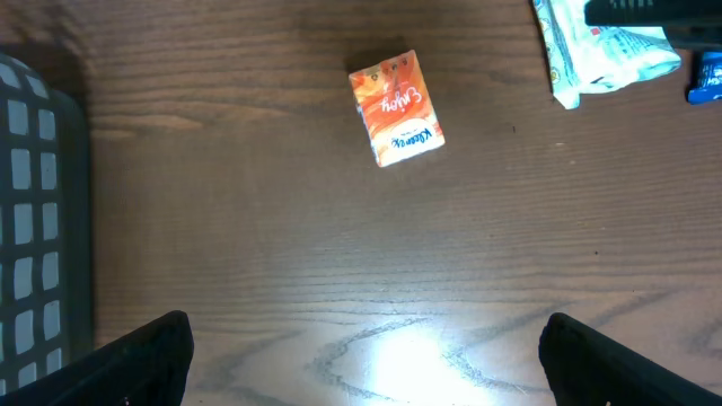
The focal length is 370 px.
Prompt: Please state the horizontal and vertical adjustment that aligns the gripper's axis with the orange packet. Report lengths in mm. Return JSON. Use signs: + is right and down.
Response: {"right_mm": 25, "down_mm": -13}

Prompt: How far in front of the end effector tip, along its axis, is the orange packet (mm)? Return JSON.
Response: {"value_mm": 202}

